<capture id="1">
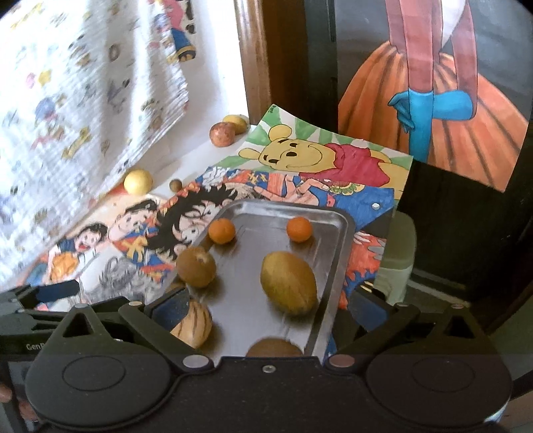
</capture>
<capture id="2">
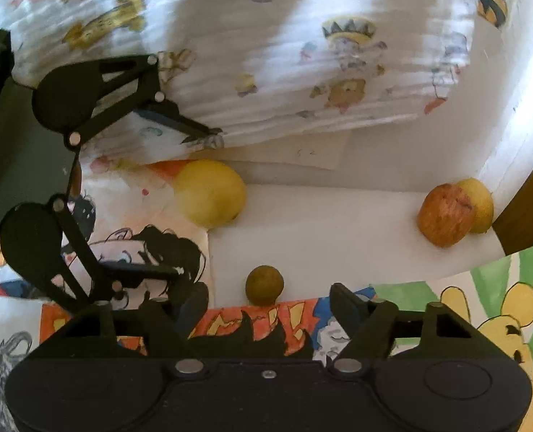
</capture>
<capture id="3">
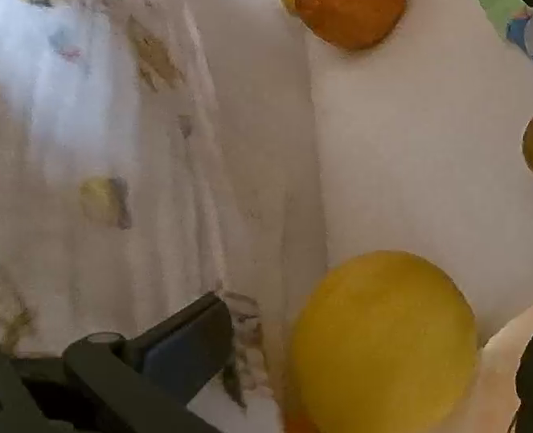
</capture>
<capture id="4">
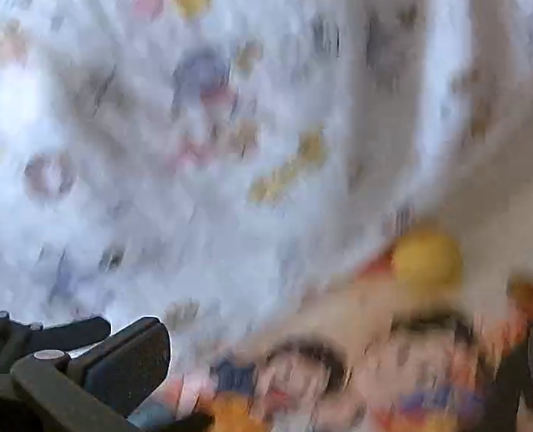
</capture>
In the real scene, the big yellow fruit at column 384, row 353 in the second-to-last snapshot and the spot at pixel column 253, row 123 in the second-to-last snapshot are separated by 16.9 centimetres, point to point.
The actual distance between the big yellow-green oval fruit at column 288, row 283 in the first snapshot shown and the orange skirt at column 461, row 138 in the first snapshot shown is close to 66.9 centimetres.
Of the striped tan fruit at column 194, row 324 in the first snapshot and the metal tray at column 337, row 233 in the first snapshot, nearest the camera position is the striped tan fruit.
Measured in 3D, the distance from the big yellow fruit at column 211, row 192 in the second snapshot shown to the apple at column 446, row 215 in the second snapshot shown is 22.0 centimetres.
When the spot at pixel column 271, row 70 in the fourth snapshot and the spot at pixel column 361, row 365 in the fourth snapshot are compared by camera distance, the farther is the spot at pixel column 361, row 365 in the fourth snapshot.
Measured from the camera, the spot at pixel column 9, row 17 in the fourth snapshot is 31.1 centimetres away.
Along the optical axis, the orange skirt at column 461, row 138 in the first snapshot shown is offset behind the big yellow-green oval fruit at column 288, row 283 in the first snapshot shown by 28.2 centimetres.
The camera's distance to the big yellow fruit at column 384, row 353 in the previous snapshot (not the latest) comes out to 15.7 centimetres.
